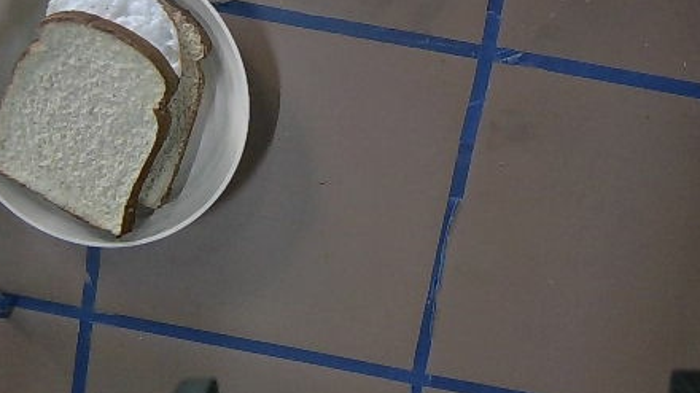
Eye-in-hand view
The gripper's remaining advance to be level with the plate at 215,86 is 34.7 cm.
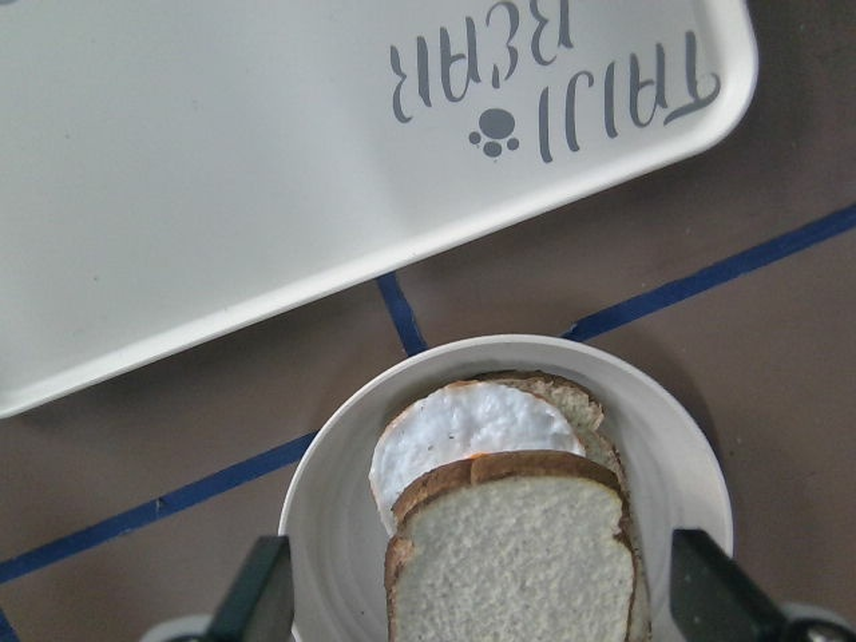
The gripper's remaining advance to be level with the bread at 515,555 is 8.3 cm.
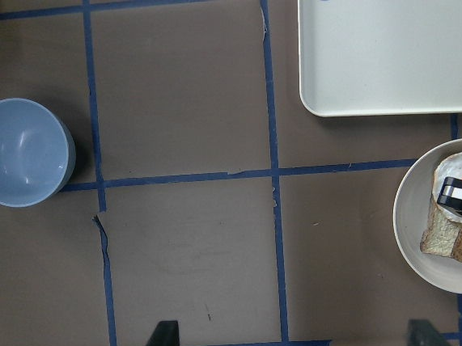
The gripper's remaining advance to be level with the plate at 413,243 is 33.5 cm.
